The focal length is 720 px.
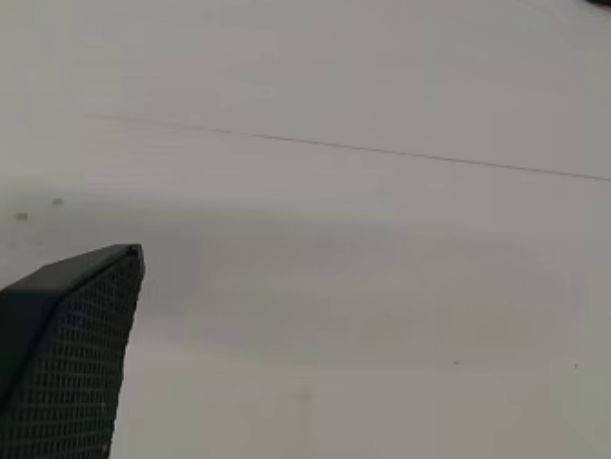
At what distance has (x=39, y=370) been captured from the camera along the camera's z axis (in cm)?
6.8

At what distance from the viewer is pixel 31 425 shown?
66mm

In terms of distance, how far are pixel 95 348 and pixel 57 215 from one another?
208mm

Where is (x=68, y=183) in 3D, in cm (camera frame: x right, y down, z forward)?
(-9.9, -2.0, 29.9)

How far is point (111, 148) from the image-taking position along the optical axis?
0.33 m

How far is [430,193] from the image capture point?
314 mm

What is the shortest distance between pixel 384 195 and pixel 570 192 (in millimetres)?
85

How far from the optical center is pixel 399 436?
7.67 inches

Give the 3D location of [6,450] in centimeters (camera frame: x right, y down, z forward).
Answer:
(-2.5, 1.9, 6.2)

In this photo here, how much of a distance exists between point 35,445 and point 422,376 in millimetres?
160

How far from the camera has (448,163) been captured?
34.0 cm

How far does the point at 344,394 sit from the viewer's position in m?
0.21

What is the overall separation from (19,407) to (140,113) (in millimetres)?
316

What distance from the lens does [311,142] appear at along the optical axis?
35.0cm

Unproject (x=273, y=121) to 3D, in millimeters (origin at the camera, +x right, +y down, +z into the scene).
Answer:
(-17, -56, 368)

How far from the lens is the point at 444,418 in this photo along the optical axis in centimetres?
20.0

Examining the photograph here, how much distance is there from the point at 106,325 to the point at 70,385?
1.4 cm
